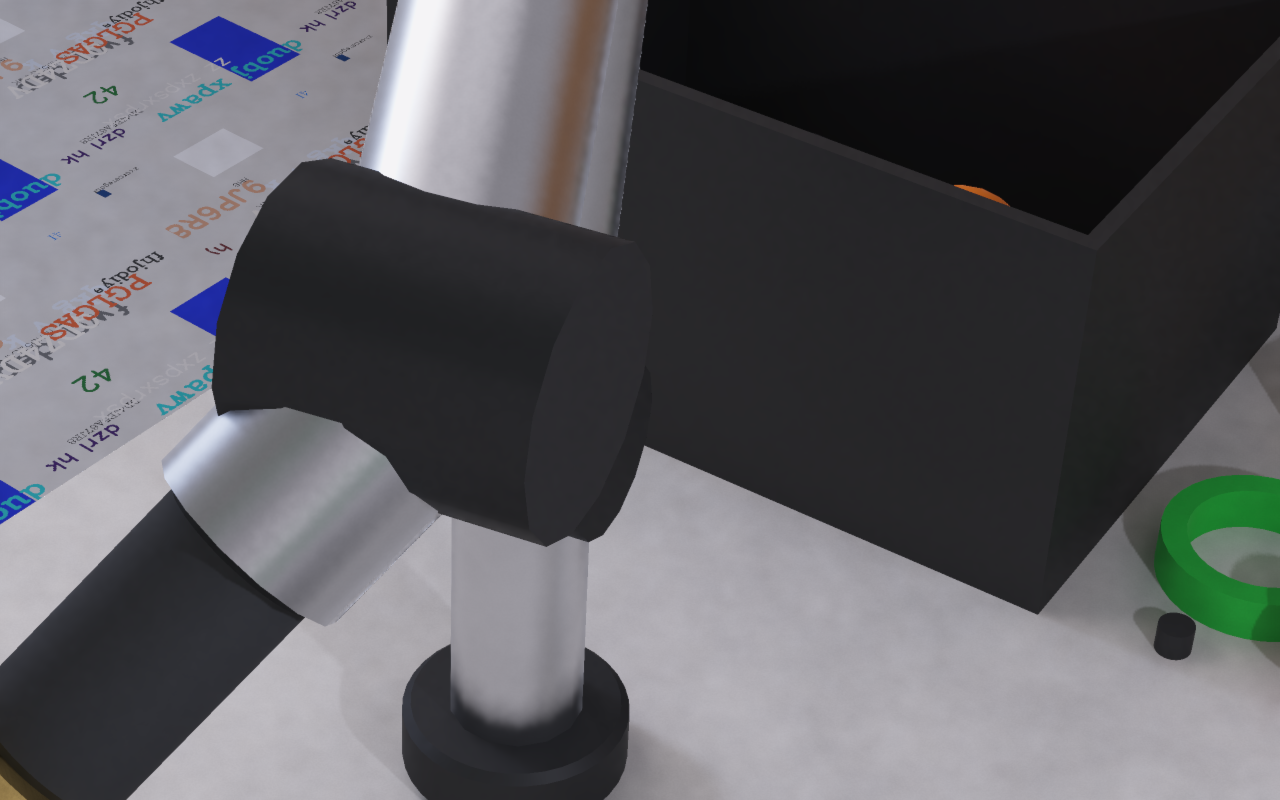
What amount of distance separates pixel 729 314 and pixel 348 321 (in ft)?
2.578

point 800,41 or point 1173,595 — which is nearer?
point 1173,595

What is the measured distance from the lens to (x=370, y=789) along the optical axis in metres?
1.387

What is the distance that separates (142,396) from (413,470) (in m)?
2.180

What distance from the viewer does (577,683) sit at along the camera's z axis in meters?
1.366

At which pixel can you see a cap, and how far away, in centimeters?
(1174, 636), 147.3 centimeters

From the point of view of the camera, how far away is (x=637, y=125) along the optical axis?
1.487 metres

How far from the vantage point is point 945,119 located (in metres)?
1.753

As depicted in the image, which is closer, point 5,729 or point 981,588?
point 5,729

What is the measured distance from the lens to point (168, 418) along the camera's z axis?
1.601m

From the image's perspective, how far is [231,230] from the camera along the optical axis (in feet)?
10.222

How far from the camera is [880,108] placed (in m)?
1.775

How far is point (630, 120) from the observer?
3.997 ft

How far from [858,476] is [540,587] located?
26.7 cm

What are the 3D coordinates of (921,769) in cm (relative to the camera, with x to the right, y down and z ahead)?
(13.2, 17.3, 141.3)

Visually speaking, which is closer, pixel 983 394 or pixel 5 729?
pixel 5 729

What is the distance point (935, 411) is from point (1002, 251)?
0.350 feet

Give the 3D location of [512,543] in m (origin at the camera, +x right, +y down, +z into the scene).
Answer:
(-0.055, 0.061, 1.292)
